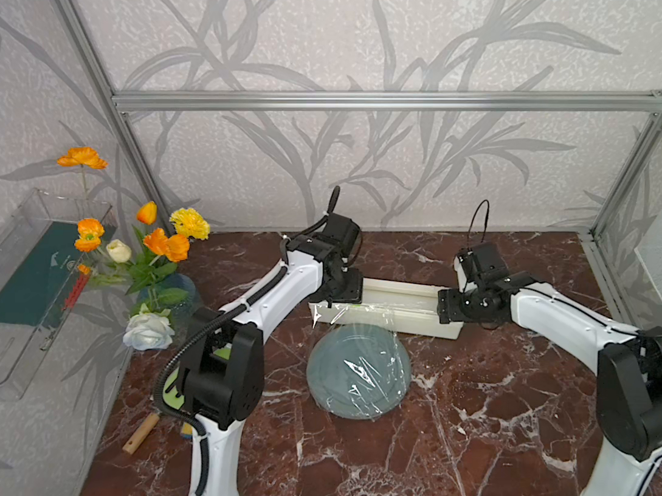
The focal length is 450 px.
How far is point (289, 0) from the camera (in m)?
0.830
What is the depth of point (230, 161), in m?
1.099
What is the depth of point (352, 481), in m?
0.822
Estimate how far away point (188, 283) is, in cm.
97.8
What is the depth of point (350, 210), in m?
1.221
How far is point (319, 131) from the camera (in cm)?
104.1
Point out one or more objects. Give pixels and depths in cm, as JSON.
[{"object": "red pen", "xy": [79, 287], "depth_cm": 70.8}, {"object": "green garden fork wooden handle", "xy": [146, 425], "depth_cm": 87.0}, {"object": "flower bouquet in glass vase", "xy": [152, 273], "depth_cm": 85.4}]
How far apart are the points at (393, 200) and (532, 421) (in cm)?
63.7
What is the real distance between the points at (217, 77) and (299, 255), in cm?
50.1
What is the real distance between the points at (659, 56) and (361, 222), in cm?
76.3
